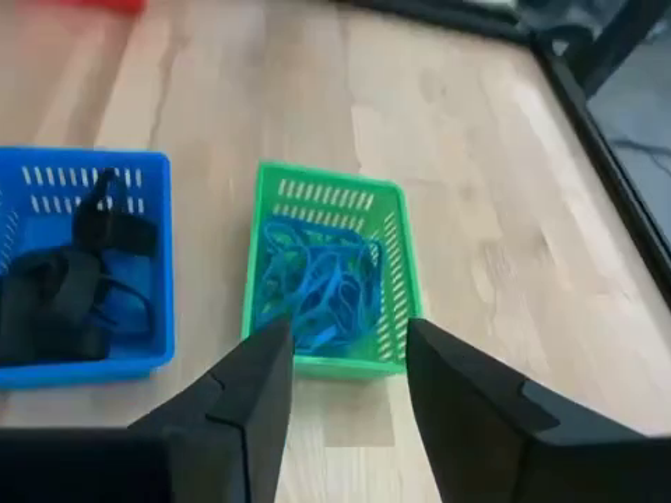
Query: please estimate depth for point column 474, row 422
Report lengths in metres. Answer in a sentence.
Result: The estimated depth of point column 474, row 422 from the camera is 0.072 metres.
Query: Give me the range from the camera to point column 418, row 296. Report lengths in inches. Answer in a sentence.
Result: Relative to the camera, point column 418, row 296 sits at a depth of 11.7 inches.
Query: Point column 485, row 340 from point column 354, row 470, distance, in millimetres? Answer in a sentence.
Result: In the real scene, point column 485, row 340 and point column 354, row 470 are separated by 151 millimetres, point to point.
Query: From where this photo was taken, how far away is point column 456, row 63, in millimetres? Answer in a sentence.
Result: From the viewpoint of this photo, point column 456, row 63 is 602 millimetres away.
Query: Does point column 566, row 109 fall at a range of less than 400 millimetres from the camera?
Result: nope
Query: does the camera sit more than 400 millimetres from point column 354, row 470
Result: nope
